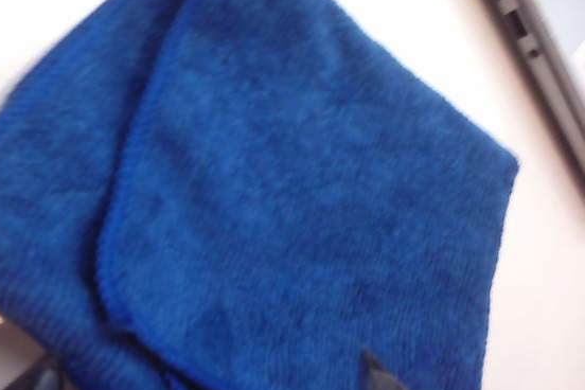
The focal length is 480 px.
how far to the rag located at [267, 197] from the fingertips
0.06 m.
